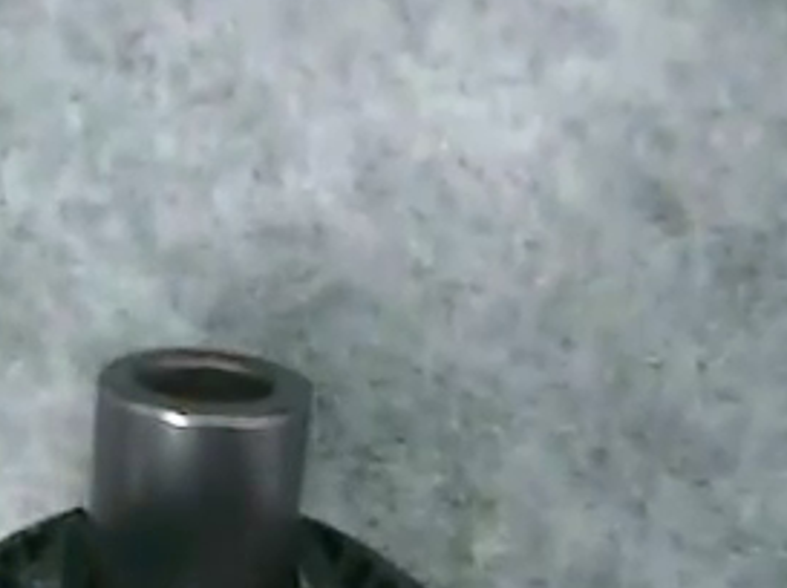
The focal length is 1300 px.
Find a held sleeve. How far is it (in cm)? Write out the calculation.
Position in the image: (200, 459)
Opposite edges: (103, 564), (296, 570)
Size in the image = sqrt((296 - 103)**2 + (570 - 564)**2) = 193 px
True size ~ 1.7 cm
Depth = focal length * true size / size in the image = 1300 * 1.7 / 193 = 11.5 cm
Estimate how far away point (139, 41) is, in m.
0.120
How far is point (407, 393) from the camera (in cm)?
12.8
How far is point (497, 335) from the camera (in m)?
0.128
